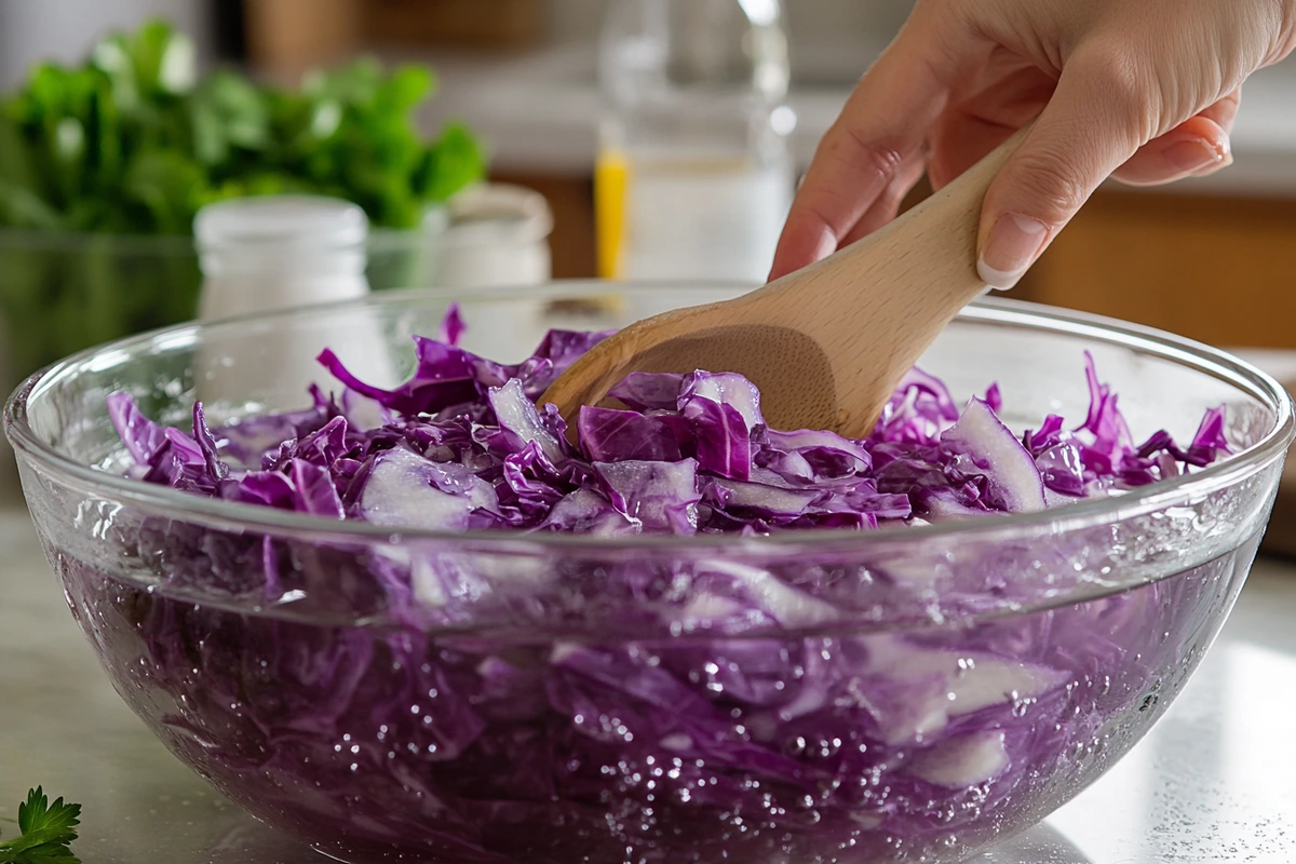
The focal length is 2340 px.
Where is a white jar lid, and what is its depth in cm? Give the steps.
Pixel: (280, 223)
Edge pixels: (193, 226), (368, 221)
Size in the image = √((368 - 193)² + (226 - 221)²) = 175 px
Physical size ≈ 5.9 cm
Distance from the camera = focal length × physical size / size in the image = 2340 × 5.9 / 175 = 78.9 cm
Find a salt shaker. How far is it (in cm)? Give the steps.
Pixel: (278, 281)
Edge pixels: (283, 196), (283, 406)
Size in the image = 406 - 196 = 210 px
Physical size ≈ 6.9 cm
Distance from the camera = focal length × physical size / size in the image = 2340 × 6.9 / 210 = 76.9 cm
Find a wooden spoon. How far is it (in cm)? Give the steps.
Pixel: (817, 320)
Edge pixels: (568, 421), (976, 254)
Size in the image = √((976 - 568)² + (421 - 254)²) = 441 px
Physical size ≈ 10.6 cm
Distance from the camera = focal length × physical size / size in the image = 2340 × 10.6 / 441 = 56.2 cm
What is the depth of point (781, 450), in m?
0.524
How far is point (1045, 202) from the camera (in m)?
0.535
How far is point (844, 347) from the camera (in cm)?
56.3
